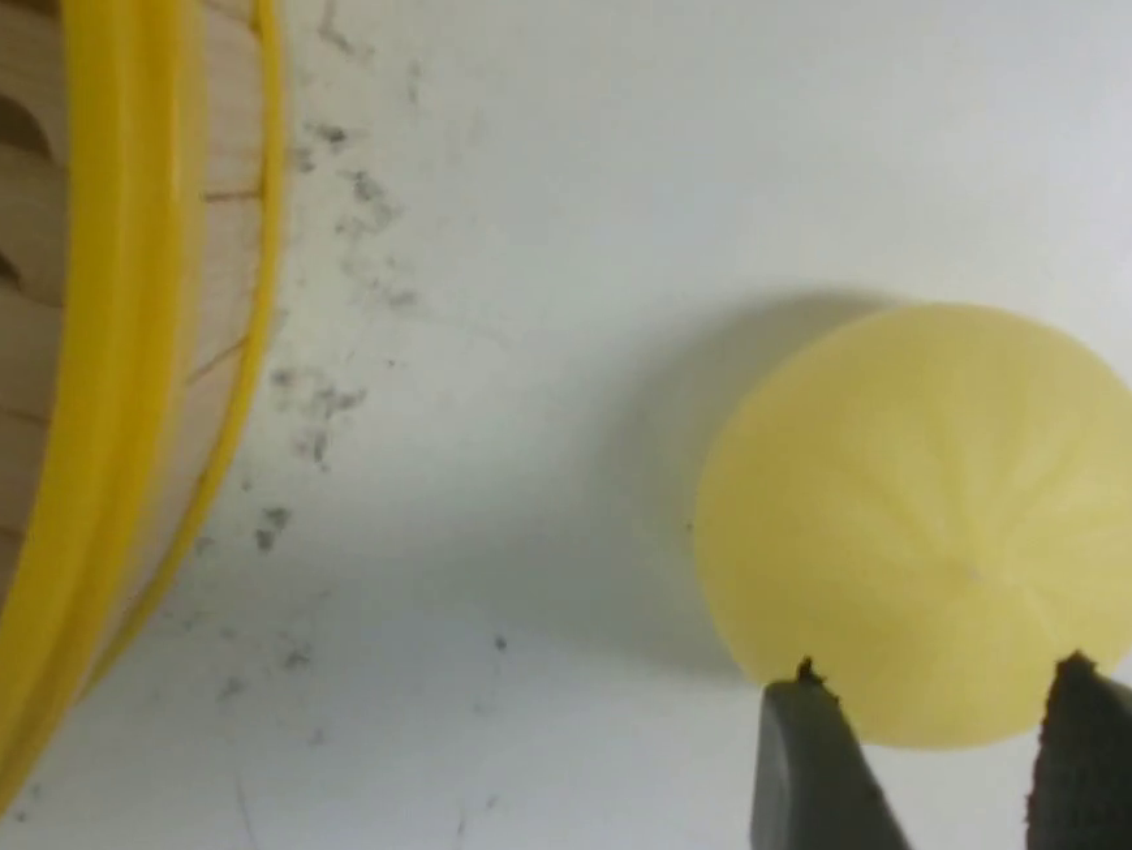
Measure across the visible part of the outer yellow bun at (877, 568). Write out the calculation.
True size ≈ 5.6 cm
Endpoints: (746, 672), (1118, 379)
Size in pixels = √((1118 − 746)² + (672 − 379)²) = 474 px
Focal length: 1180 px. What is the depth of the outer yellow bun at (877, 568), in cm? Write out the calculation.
Depth = focal length × true size ÷ size in pixels = 1180 × 5.6 ÷ 474 = 13.9 cm
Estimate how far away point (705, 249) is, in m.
0.157
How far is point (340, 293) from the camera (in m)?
0.162
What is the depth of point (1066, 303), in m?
0.156
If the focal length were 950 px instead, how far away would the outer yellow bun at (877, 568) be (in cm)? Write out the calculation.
Depth = focal length × true size ÷ size in pixels = 950 × 5.6 ÷ 474 = 11.2 cm
